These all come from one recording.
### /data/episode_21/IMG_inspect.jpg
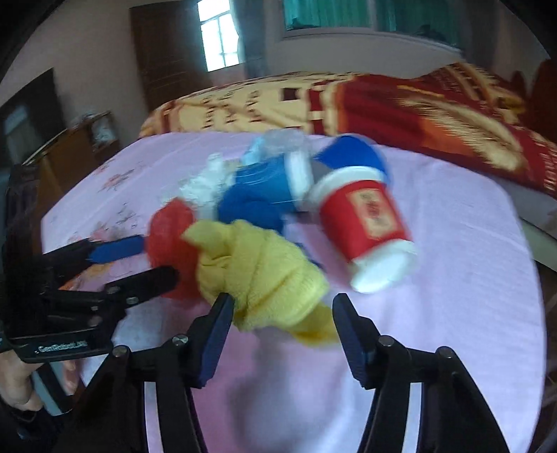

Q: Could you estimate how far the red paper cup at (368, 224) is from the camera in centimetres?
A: 13.4
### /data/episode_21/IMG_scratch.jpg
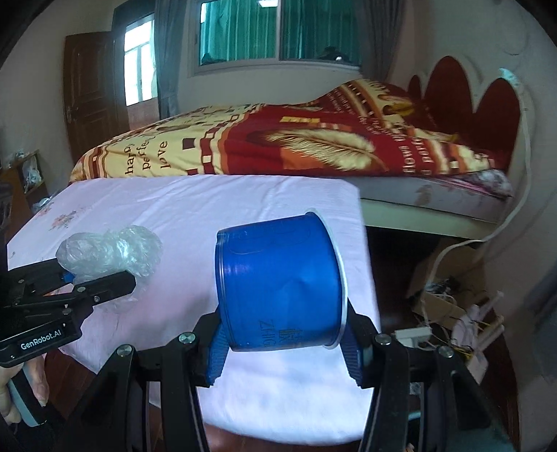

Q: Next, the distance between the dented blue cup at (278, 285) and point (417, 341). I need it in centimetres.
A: 73.7
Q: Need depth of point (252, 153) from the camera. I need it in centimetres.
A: 58.7
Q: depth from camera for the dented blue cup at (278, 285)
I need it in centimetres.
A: 8.5
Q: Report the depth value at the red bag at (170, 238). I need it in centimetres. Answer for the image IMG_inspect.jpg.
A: 12.1
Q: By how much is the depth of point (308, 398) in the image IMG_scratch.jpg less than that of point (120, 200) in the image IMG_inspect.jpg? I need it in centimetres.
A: 18.3
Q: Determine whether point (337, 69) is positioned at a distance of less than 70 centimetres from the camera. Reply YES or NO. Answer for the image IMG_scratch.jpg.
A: NO.
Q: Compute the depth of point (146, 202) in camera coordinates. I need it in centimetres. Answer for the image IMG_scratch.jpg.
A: 48.5
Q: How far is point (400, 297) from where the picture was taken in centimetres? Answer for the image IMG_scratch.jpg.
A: 74.7
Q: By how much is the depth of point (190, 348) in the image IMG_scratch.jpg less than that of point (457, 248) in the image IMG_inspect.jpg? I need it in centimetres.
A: 9.7
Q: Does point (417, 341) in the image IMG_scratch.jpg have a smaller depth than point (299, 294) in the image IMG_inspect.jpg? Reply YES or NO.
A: NO.
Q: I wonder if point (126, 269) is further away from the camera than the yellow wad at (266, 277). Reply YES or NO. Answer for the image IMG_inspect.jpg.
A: YES.
